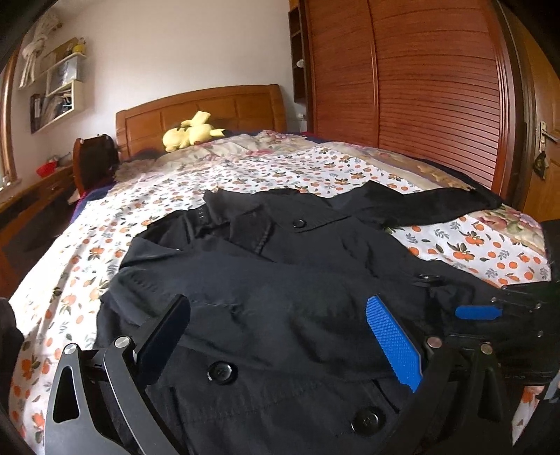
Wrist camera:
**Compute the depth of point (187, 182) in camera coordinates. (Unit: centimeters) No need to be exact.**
about 78 cm

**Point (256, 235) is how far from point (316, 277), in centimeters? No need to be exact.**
about 17 cm

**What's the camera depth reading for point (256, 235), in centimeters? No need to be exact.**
about 38 cm

